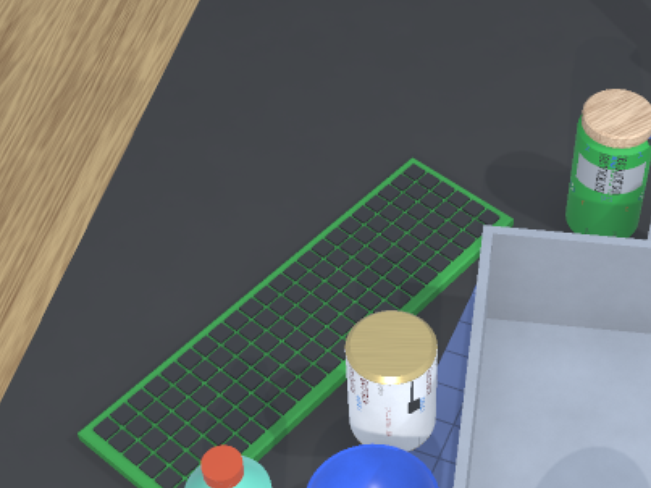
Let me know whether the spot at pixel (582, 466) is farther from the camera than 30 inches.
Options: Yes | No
Yes
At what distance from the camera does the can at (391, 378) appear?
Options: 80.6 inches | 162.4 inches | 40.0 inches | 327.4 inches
40.0 inches
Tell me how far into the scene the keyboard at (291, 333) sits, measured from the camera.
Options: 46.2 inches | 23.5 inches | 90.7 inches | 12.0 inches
46.2 inches
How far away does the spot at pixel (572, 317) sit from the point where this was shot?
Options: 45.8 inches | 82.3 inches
45.8 inches
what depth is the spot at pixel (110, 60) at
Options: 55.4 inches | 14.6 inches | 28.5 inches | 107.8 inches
107.8 inches
